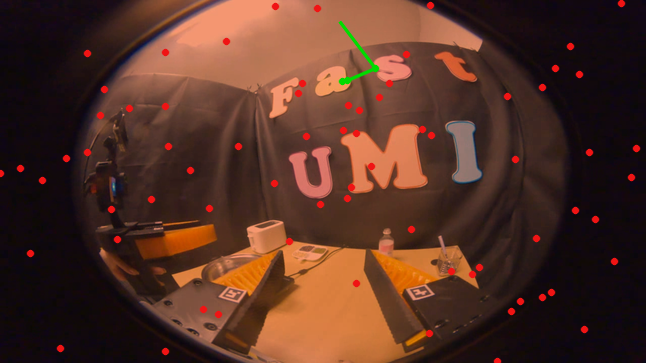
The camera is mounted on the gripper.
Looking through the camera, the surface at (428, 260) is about 52.1 cm away.
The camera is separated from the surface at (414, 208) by 64.1 cm.
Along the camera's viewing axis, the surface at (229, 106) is 91.2 cm out.
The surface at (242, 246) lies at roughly 85.7 cm from the camera.
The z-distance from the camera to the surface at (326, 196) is 82.6 cm.
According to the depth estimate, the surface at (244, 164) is 99.3 cm from the camera.
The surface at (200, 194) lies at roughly 77.3 cm from the camera.
